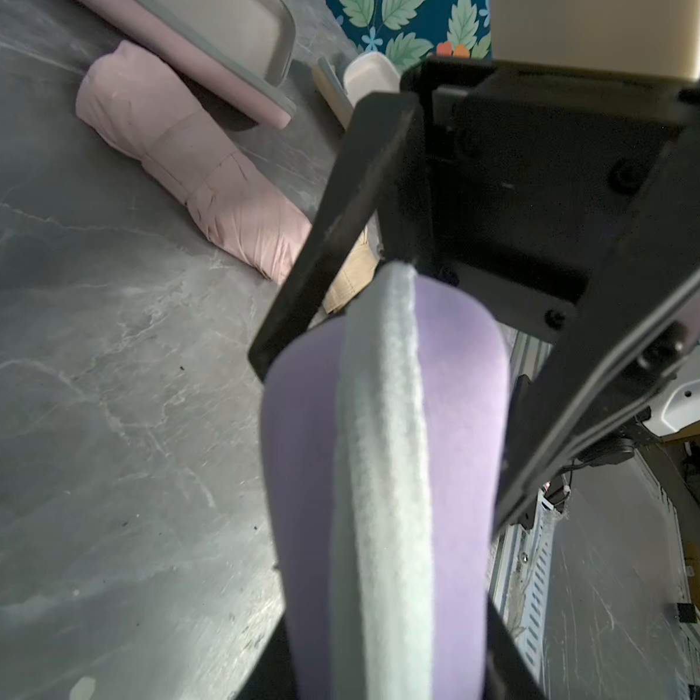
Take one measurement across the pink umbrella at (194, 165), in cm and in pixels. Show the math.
Real span ≈ 5.7 cm
Edges: (170, 192), (225, 133)
Span in pixels = √((225 − 170)² + (192 − 133)²) = 81 px
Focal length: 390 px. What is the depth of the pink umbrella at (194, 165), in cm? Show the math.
Distance = focal length × real span ÷ span in pixels = 390 × 5.7 ÷ 81 = 27.4 cm
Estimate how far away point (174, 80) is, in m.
0.262
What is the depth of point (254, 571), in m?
0.232
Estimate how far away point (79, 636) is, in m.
0.172
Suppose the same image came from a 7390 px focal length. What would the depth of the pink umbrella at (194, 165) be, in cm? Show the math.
Distance = focal length × real span ÷ span in pixels = 7390 × 5.7 ÷ 81 = 520.0 cm
